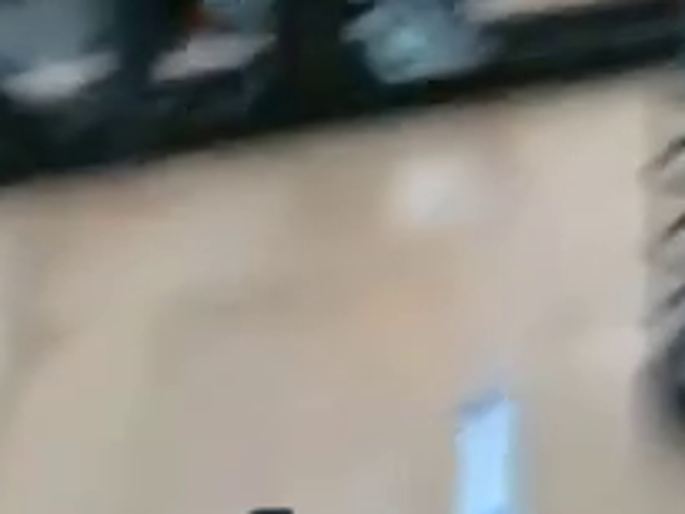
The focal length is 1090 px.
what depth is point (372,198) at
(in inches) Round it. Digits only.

18

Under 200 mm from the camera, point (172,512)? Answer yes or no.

no

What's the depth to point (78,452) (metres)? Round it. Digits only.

0.34

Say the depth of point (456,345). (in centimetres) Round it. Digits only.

35

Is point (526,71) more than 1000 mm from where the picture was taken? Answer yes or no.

no

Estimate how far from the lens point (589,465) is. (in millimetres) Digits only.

291

